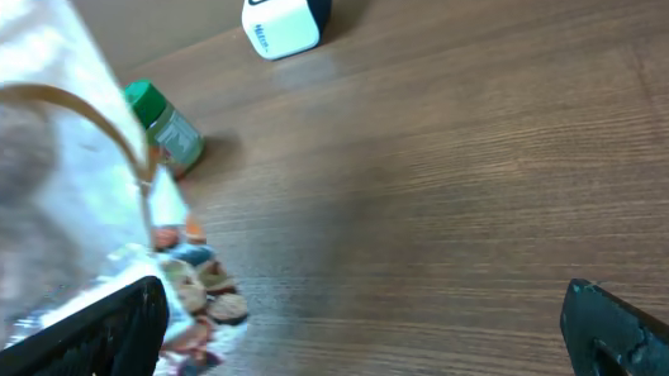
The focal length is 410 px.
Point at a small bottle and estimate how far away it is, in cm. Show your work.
Pixel: (164, 128)
Opposite edges: (125, 86), (194, 162)
Apparent size = √((194 − 125)² + (162 − 86)²) = 103 px
Real size ≈ 9.6 cm
Distance from the camera = focal length × real size / apparent size = 410 × 9.6 / 103 = 38.2 cm
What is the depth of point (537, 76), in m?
0.289
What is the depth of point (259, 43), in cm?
48.5
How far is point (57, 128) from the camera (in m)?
0.147
